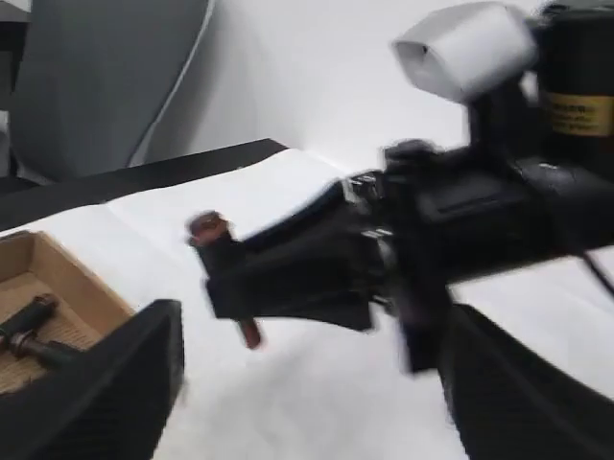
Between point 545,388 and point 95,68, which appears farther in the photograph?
point 95,68

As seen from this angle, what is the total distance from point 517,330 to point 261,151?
45.7cm

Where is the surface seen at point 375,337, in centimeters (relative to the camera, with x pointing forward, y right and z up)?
(44.2, 6.3, -12.0)

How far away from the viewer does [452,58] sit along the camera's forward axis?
0.502ft

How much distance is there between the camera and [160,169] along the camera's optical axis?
0.638 meters

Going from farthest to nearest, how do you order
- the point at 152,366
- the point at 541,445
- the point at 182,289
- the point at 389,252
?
the point at 182,289 → the point at 389,252 → the point at 152,366 → the point at 541,445

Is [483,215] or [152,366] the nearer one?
[152,366]

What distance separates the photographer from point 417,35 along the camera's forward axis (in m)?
0.166

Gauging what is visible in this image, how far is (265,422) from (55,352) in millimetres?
154

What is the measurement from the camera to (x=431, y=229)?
0.564ft

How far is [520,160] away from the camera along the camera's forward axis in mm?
183

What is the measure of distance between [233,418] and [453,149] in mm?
247

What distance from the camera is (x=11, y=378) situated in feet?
1.053

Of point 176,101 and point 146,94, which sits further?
point 176,101

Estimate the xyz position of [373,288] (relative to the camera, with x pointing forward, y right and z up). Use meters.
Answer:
(0.185, 0.026, -0.031)

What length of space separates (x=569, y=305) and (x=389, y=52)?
0.402 metres

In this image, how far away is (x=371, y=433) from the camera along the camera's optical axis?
1.151ft

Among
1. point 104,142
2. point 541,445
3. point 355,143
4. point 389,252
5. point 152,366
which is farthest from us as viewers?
point 104,142

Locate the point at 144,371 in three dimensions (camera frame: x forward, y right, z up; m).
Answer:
(0.094, -0.032, -0.032)

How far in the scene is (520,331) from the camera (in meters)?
0.504

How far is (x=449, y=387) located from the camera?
113 mm

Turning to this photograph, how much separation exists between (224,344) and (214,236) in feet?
0.714
